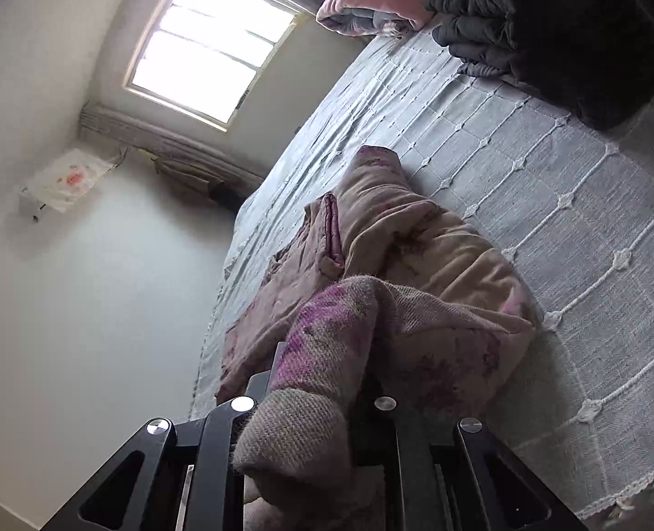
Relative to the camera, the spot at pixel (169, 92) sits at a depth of 214.3 centimeters.
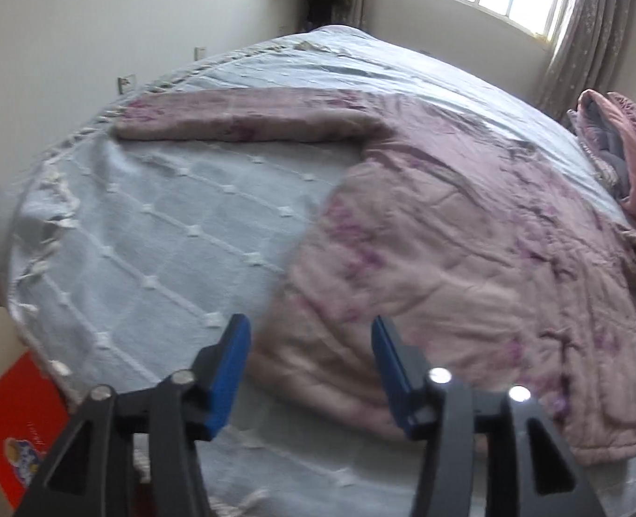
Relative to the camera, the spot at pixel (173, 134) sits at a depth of 34.6 centimeters.
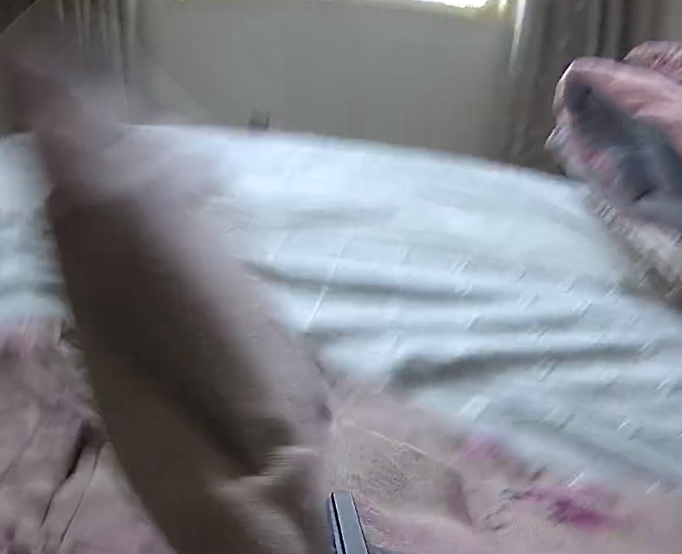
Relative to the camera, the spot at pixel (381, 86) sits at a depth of 220.5 centimeters.
